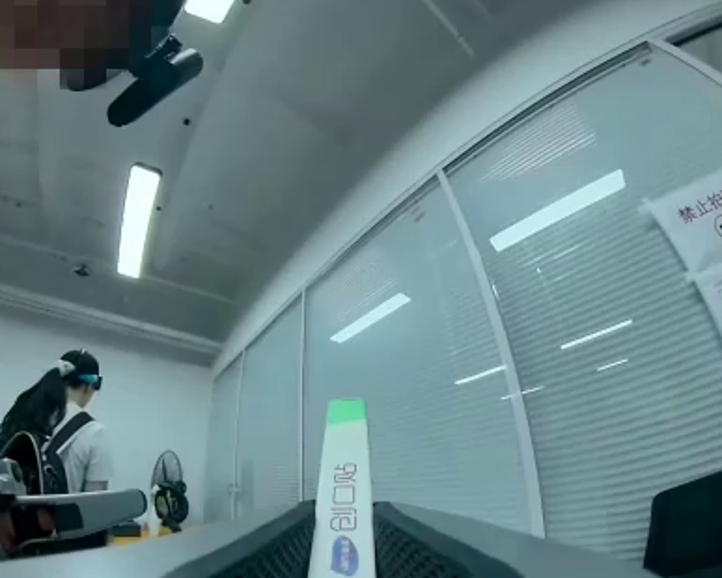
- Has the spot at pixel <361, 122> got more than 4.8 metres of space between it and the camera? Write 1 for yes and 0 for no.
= 0
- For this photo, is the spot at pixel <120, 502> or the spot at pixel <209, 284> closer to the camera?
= spot at pixel <120, 502>
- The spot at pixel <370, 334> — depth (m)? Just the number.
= 1.36
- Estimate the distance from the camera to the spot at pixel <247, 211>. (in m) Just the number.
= 3.17
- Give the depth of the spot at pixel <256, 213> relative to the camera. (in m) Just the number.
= 3.21
